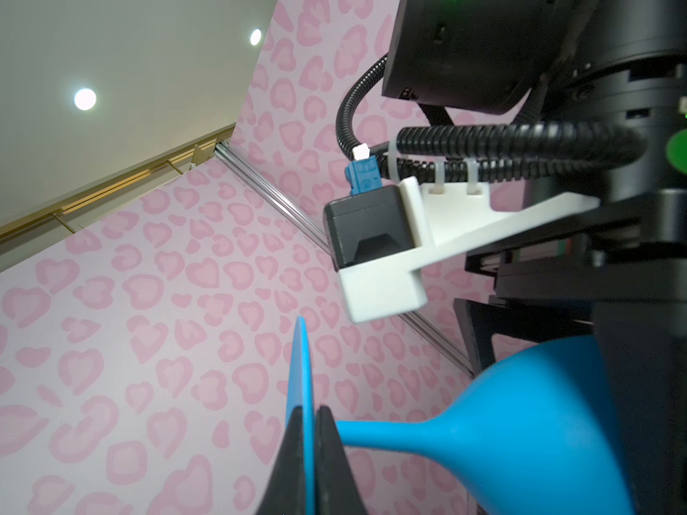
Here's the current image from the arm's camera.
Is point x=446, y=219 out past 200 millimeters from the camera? No.
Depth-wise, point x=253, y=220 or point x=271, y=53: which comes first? point x=271, y=53
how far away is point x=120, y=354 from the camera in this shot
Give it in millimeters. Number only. 439
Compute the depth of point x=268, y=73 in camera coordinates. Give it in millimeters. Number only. 662
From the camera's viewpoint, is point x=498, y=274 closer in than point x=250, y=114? Yes.
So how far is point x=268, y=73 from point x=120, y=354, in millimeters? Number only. 631
